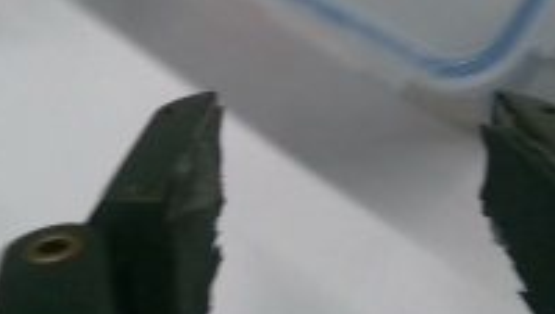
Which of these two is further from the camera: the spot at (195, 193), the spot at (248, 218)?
the spot at (248, 218)
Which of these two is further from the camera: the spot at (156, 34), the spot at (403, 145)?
the spot at (156, 34)
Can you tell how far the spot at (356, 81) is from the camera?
around 21.5cm
